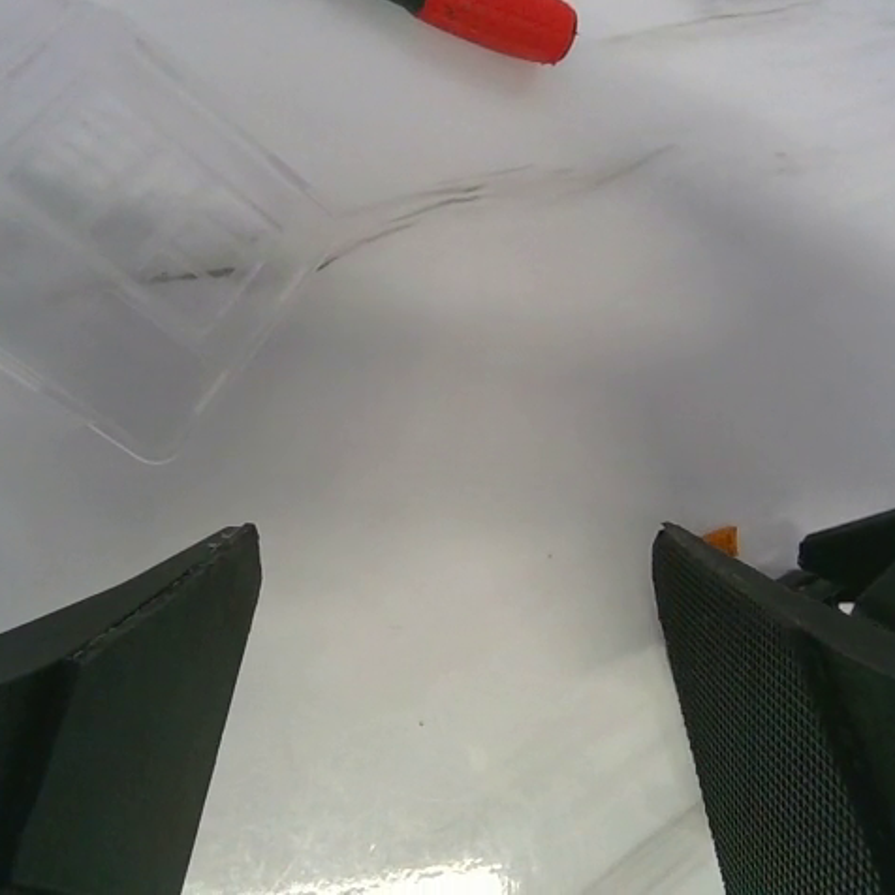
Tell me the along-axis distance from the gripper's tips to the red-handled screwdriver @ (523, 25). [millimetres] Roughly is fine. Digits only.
189

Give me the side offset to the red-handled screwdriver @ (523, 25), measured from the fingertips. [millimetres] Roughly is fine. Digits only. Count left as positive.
-30

